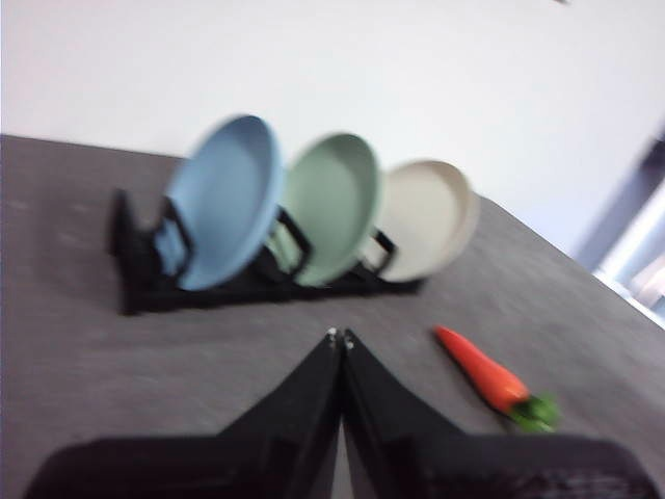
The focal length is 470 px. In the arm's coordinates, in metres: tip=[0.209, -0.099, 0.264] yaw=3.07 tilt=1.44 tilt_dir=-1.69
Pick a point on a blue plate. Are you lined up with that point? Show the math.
Blue plate: pixel (224, 191)
Going straight down, the gripper lands: below the picture
Gap right in the picture ≈ -0.088 m
Gap up in the picture ≈ 0.400 m
Picture right, in the arm's axes = (cos(yaw), sin(yaw)) = (cos(3.07), sin(3.07)) = (-0.997, 0.072)
Picture up, in the arm's axes = (-sin(yaw), cos(yaw)) = (-0.072, -0.997)
Move = gap right × picture right + gap up × picture up = -0.088 × (-0.997, 0.072) + 0.400 × (-0.072, -0.997) = (0.059, -0.405) m
Target = tip + move = (0.209, -0.099) + (0.059, -0.405) = (0.268, -0.504) m
Distance to move = √(0.059² + (-0.405)²) = 0.409 m
Lined up (within 0.02 m)? 0.409 ≥ 0.02, so no
